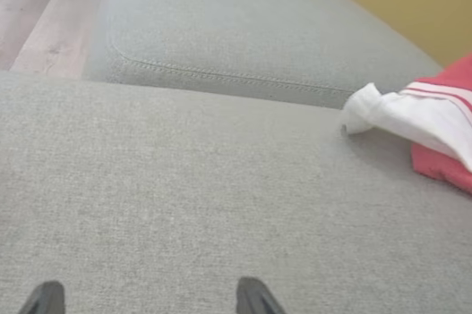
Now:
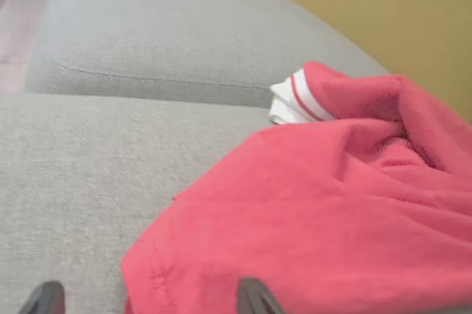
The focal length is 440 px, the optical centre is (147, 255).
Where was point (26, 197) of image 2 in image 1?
[110, 183]
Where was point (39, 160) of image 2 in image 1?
[120, 148]
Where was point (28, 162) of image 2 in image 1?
[109, 149]
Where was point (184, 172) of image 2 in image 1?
[262, 167]
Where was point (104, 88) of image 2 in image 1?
[165, 80]
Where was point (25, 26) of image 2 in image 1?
[74, 16]
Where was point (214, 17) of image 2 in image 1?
[277, 14]
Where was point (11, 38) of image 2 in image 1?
[60, 28]
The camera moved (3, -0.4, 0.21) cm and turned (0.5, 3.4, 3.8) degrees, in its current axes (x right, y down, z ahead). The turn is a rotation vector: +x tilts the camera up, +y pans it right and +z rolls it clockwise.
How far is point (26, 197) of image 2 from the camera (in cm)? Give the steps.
In image 1: (110, 183)
Lens distortion: small
Without the rotation = (110, 183) rotated by (-0.5, -3.4, -3.8) degrees = (79, 190)
Shift in x = 79 - 26 = 53 px
Pixels from centre = 79 - 147 = -68 px
Depth = (focal length * move right - pixels from centre * move ahead) / shift = (440 * 3 - (-68) * 0.21) / 53 = (1320 - (-14.28)) / 53 = 1334.28 / 53 = 25.2 cm
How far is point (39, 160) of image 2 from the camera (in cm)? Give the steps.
In image 1: (120, 148)
Lens distortion: small
Without the rotation = (120, 148) rotated by (-0.5, -3.4, -3.8) degrees = (87, 154)
Shift in x = 87 - 39 = 48 px
Pixels from centre = 87 - 147 = -60 px
Depth = (focal length * move right - pixels from centre * move ahead) / shift = (440 * 3 - (-60) * 0.21) / 48 = (1320 - (-12.6)) / 48 = 1332.6 / 48 = 27.8 cm
